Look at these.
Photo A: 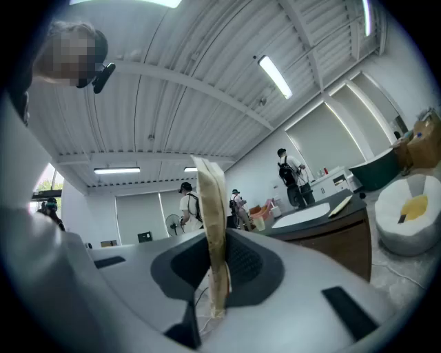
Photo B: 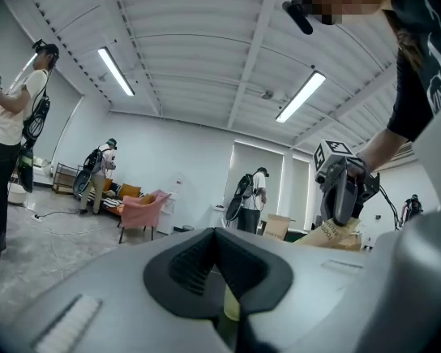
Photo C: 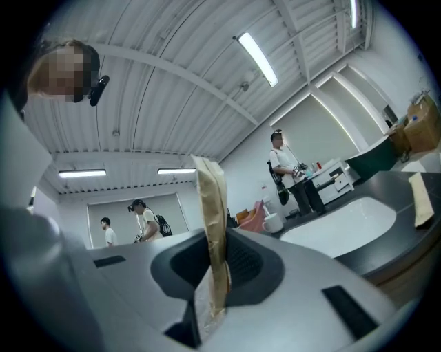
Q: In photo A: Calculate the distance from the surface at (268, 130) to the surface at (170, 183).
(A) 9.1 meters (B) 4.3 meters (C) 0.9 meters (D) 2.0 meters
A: B
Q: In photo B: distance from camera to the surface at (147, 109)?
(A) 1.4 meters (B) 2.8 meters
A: B
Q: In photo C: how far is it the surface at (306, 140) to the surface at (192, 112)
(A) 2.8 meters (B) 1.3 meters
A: A
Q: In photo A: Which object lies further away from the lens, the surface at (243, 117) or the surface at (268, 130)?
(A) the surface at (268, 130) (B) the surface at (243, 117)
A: A
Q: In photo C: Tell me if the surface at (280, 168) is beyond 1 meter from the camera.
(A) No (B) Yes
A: B
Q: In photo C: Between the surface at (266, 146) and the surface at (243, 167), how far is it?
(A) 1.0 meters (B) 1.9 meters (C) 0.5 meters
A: A
